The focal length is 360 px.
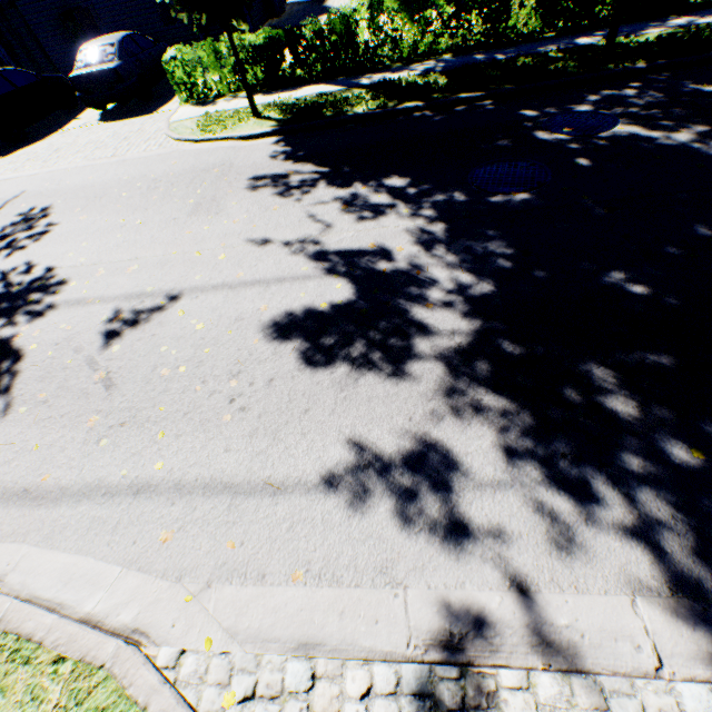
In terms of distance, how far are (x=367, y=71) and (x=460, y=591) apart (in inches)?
474

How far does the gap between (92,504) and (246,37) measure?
1181cm

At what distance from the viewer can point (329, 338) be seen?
3.87 m

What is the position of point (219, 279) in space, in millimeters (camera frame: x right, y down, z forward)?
(-1878, -1050, 4906)

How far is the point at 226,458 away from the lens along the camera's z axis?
3.15 m

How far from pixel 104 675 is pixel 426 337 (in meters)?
3.49

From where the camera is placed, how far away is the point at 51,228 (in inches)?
269

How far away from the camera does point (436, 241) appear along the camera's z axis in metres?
4.65

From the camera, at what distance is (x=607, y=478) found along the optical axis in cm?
255

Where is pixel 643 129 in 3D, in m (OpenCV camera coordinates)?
(4.57, -3.59, 5.65)

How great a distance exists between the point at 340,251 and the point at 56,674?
4.64 m

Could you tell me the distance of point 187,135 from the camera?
29.0 ft

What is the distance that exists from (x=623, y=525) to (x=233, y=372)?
11.6 feet

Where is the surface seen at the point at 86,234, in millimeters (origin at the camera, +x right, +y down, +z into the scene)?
(-4881, -2204, 6441)

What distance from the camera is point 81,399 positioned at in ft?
12.8

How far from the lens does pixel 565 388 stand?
305 centimetres

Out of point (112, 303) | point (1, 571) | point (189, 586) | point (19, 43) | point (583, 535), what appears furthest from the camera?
point (19, 43)

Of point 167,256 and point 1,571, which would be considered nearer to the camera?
point 1,571

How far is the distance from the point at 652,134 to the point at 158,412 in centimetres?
795

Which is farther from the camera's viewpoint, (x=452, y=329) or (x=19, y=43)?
(x=19, y=43)

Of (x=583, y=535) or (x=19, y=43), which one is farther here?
(x=19, y=43)

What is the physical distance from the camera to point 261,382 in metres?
3.63

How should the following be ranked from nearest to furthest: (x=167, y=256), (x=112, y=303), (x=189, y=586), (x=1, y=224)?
(x=189, y=586) → (x=112, y=303) → (x=167, y=256) → (x=1, y=224)
